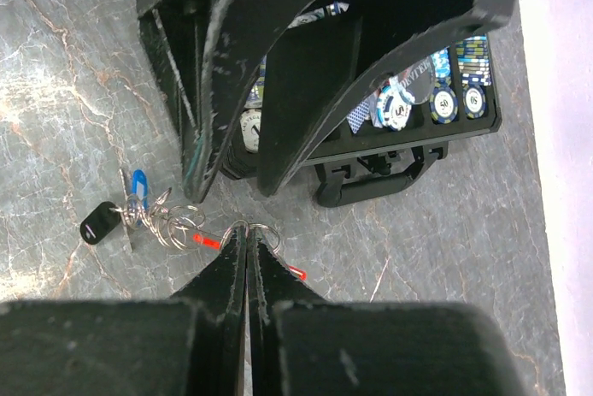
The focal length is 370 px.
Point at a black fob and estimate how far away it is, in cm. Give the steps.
Pixel: (96, 223)
Endpoints: (83, 238), (116, 207)
Size in pixels = √((116 − 83)² + (238 − 207)²) = 45 px
True size ≈ 3.7 cm
Depth = focal length × true size / size in pixels = 370 × 3.7 / 45 = 30.4 cm
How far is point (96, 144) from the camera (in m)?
0.313
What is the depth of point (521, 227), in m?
0.514
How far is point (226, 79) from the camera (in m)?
0.109
